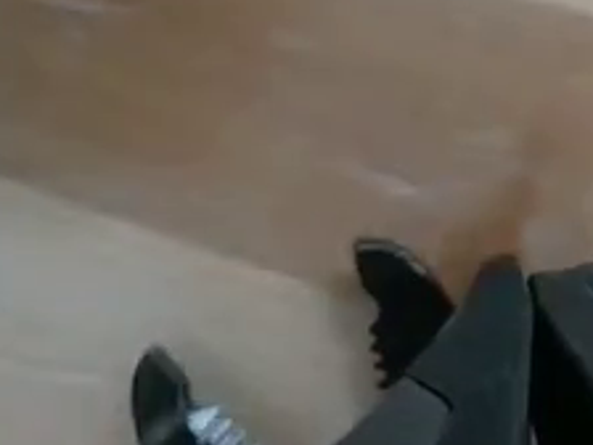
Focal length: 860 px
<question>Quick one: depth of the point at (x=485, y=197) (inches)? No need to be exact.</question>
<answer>4 inches</answer>
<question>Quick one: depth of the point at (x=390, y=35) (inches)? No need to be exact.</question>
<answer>4 inches</answer>
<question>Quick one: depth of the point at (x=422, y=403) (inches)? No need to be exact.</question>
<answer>3 inches</answer>
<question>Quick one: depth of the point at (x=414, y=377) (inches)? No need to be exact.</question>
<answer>3 inches</answer>
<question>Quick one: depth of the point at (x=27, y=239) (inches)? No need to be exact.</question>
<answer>5 inches</answer>
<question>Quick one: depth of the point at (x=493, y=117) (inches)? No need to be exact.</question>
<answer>4 inches</answer>
